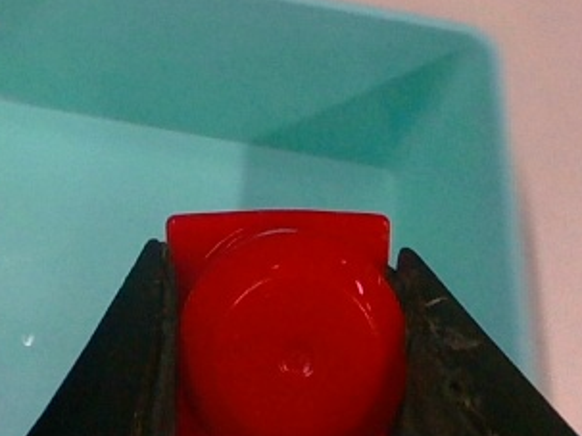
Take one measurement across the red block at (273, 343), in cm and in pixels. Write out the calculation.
Actual span ≈ 2.5 cm
Edge pixels: (177, 349), (404, 336)
Apparent span = √((404 - 177)² + (349 - 336)²) = 227 px
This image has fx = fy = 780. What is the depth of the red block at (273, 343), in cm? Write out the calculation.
Distance from the camera = focal length · actual span / apparent span = 780 · 2.5 / 227 = 8.6 cm
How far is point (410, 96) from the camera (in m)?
0.323
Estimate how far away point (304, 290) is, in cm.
8.5
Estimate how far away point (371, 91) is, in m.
0.325
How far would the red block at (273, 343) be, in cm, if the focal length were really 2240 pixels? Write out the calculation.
Distance from the camera = focal length · actual span / apparent span = 2240 · 2.5 / 227 = 24.7 cm
